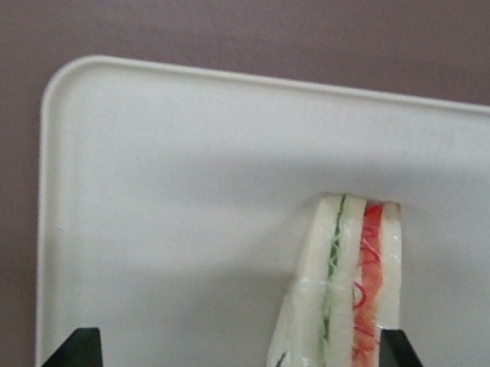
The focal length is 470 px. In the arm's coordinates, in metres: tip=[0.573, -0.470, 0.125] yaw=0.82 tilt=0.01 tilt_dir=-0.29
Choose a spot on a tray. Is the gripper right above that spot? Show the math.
Tray: pixel (185, 175)
Where the gripper would land: (257, 236)
Gap right in the image ≈ -0.040 m
Gap up in the image ≈ 0.037 m
Image right, in the arm's axes = (cos(yaw), sin(yaw)) = (cos(0.82), sin(0.82)) = (0.682, 0.731)
Image up, in the arm's axes = (-sin(yaw), cos(yaw)) = (-0.731, 0.682)
Move = gap right × image right + gap up × image up = -0.040 × (0.682, 0.731) + 0.037 × (-0.731, 0.682) = (-0.054, -0.004) m
Goal = tip + move = (0.573, -0.470) + (-0.054, -0.004) = (0.519, -0.474) m
Length of the move = √((-0.054)² + (-0.004)²) = 0.054 m
Lined up (within 0.02 m)? 0.054 ≥ 0.02, so no
